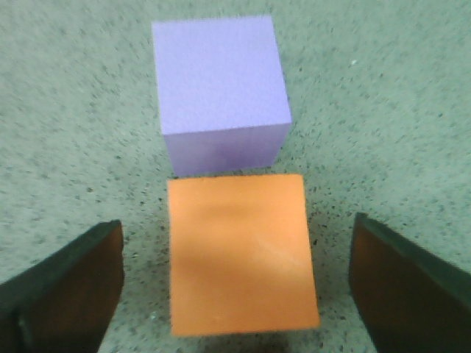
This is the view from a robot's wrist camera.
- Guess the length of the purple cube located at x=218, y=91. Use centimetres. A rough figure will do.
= 8
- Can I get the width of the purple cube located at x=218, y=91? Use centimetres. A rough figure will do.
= 6
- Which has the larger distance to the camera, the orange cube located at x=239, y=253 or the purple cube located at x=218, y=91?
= purple cube
